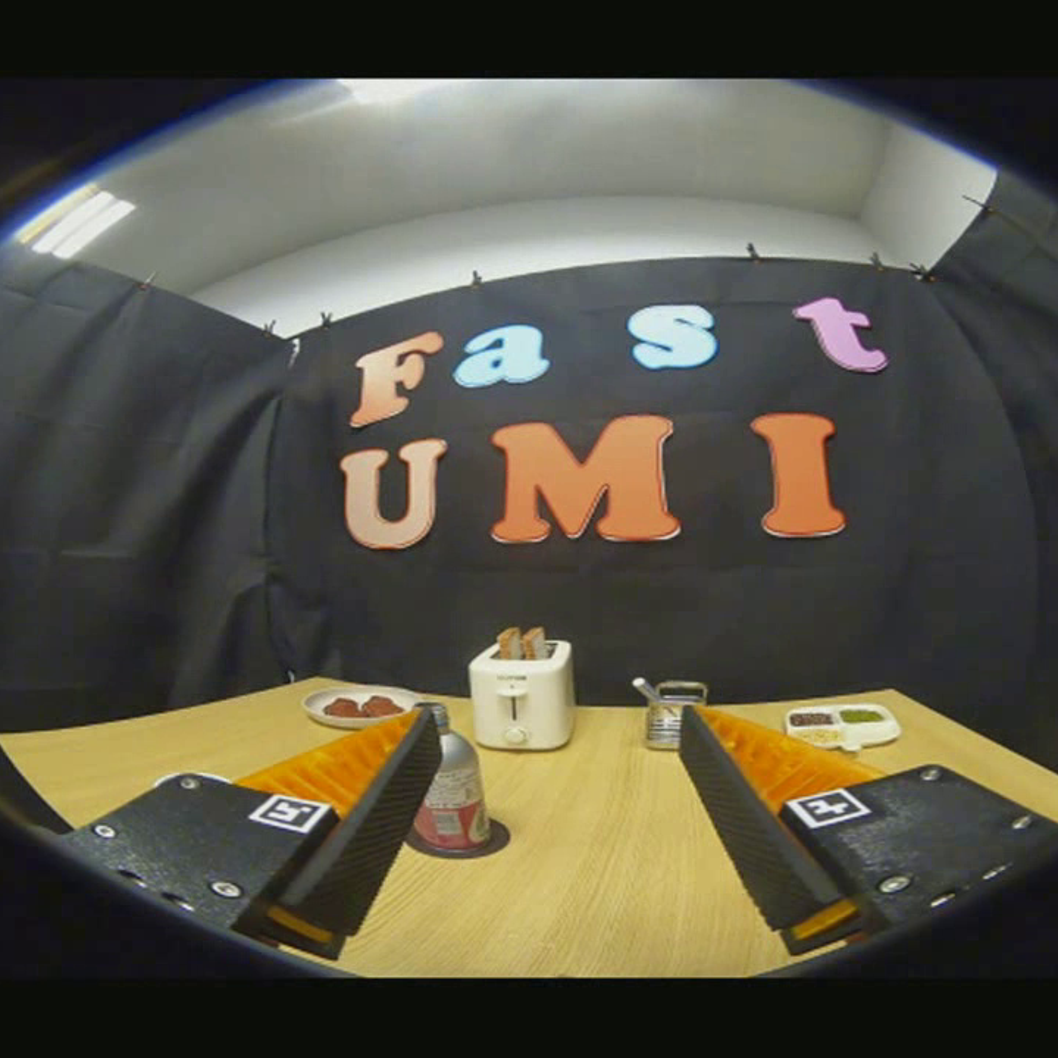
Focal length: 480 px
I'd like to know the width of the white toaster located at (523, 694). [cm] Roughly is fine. Best guess: 15 cm.
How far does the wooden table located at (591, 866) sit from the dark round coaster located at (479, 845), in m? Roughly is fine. It's about 0.12 m.
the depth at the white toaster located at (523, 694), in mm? 663 mm from the camera.
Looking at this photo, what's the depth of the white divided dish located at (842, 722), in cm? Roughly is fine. I'd estimate 62 cm.
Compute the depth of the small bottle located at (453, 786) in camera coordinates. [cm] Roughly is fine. Estimated at 38 cm.
